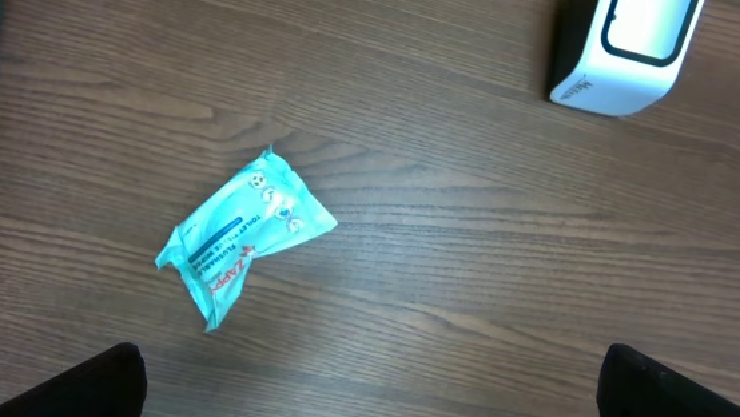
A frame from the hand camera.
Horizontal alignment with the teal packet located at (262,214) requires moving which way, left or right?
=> Left
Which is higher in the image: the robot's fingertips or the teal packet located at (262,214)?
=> The teal packet located at (262,214)
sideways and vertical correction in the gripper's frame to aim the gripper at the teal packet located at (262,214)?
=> Left by 76 mm, down by 72 mm
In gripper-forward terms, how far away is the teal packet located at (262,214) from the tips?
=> 224 mm
